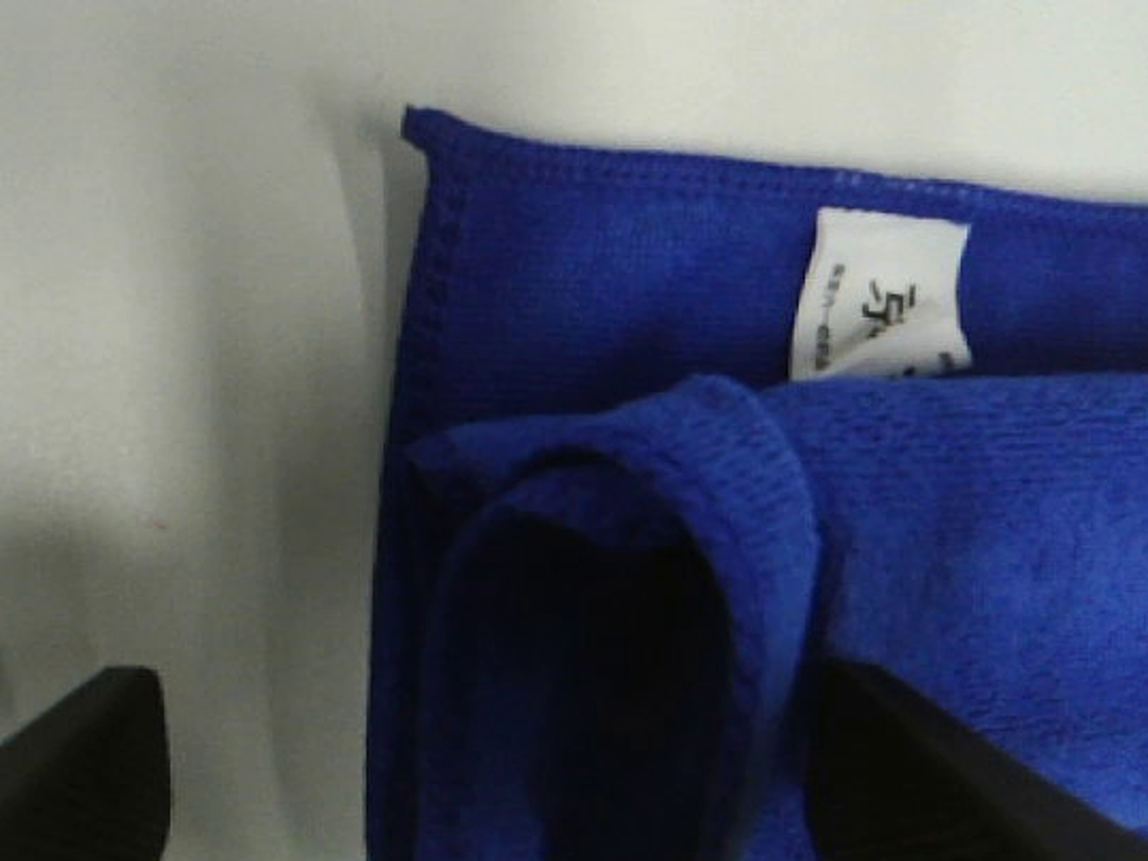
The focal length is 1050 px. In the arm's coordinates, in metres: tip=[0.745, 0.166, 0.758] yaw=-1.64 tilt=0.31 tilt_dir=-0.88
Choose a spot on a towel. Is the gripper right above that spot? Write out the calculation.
Towel: pixel (529, 629)
Where the gripper would land: (489, 741)
Error right in the picture: about 0.003 m
Error up in the picture: about 0.014 m
Picture right, in the arm's axes = (cos(yaw), sin(yaw)) = (cos(-1.64), sin(-1.64)) = (-0.069, -0.998)
Picture up, in the arm's axes = (-sin(yaw), cos(yaw)) = (0.998, -0.069)
Move = error right * picture right + error up * picture up = 0.003 * (-0.069, -0.998) + 0.014 * (0.998, -0.069) = (0.014, -0.004) m
Target = tip + move = (0.745, 0.166) + (0.014, -0.004) = (0.759, 0.162) m
Distance to move = sqrt(0.014^2 + (-0.004)^2) = 0.015 m
Lined up (within 0.02 m)? 0.015 < 0.02, so yes
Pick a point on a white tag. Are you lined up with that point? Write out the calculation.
White tag: pixel (880, 293)
Where the gripper would land: (489, 741)
Error right in the picture: about 0.063 m
Error up in the picture: about 0.051 m
Picture right, in the arm's axes = (cos(yaw), sin(yaw)) = (cos(-1.64), sin(-1.64)) = (-0.069, -0.998)
Picture up, in the arm's axes = (-sin(yaw), cos(yaw)) = (0.998, -0.069)
Move = error right * picture right + error up * picture up = 0.063 * (-0.069, -0.998) + 0.051 * (0.998, -0.069) = (0.047, -0.066) m
Target = tip + move = (0.745, 0.166) + (0.047, -0.066) = (0.792, 0.100) m
Distance to move = sqrt(0.047^2 + (-0.066)^2) = 0.081 m
Lined up (within 0.02 m)? 0.081 >= 0.02, so no
